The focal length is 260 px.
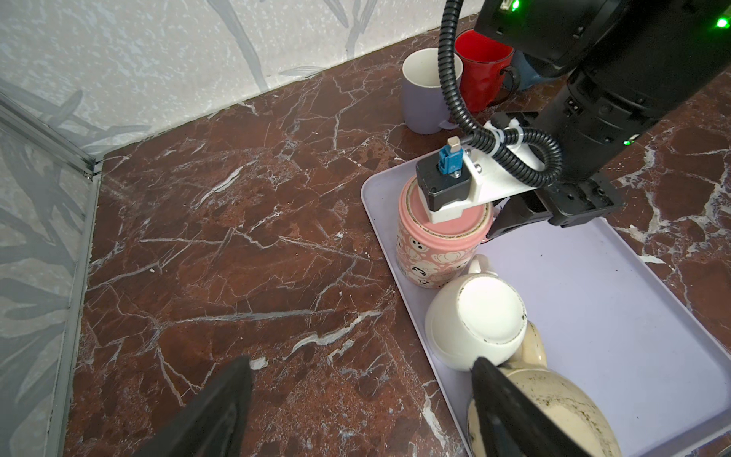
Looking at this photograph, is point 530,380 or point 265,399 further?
point 265,399

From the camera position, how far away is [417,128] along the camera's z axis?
0.43 meters

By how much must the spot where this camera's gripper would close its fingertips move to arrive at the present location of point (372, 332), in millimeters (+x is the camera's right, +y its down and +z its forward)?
(11, 66, 211)

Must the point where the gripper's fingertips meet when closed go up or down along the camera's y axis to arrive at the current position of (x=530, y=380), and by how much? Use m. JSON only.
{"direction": "down", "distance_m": 0.064}

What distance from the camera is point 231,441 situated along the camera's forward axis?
83 mm

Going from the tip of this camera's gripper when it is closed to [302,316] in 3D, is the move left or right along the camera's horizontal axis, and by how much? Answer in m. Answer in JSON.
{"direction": "left", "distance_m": 0.077}

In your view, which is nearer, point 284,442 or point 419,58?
point 284,442

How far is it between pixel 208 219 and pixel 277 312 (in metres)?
0.19

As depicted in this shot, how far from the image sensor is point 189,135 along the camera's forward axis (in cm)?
50.0

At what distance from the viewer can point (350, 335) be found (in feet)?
1.01

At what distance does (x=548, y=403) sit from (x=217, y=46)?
663mm

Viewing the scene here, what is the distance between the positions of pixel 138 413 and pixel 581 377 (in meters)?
0.49

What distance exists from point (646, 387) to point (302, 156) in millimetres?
503

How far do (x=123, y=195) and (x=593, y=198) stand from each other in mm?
647

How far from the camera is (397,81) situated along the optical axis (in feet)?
1.65

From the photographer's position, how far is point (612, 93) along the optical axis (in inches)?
5.80

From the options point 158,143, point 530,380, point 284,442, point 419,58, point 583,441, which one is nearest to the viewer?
point 583,441

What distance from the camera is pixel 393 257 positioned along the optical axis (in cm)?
34.1

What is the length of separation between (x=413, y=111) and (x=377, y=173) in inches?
4.14

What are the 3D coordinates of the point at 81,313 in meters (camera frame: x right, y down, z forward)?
(-0.400, 0.114, 0.362)

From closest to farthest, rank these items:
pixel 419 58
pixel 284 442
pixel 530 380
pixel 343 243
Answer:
pixel 530 380 < pixel 284 442 < pixel 343 243 < pixel 419 58

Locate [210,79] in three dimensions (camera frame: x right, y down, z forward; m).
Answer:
(-0.307, -0.276, 0.512)

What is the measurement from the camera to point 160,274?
0.37 meters

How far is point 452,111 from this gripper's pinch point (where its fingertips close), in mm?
141

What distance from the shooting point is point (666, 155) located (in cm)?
36.8

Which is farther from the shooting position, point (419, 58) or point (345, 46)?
point (345, 46)

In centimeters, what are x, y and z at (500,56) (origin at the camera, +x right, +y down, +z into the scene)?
(21.6, -25.3, 40.5)
